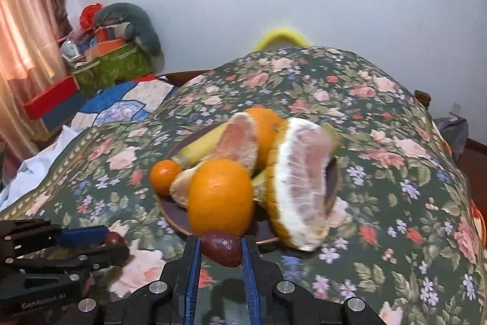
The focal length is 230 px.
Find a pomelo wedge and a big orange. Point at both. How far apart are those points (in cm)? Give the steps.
Pomelo wedge: pixel (303, 148), depth ≈ 17.6 cm
Big orange: pixel (220, 196), depth ≈ 15.4 cm
Offset across the image ≈ 7.6 cm
Depth offset = 17.6 − 15.4 = 2.2 cm
Straight-line distance = √(offset across the image² + depth offset²) = √(7.6² + 2.2²) = 7.9 cm
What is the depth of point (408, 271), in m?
0.139
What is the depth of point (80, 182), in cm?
27.8
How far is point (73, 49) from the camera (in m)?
1.321
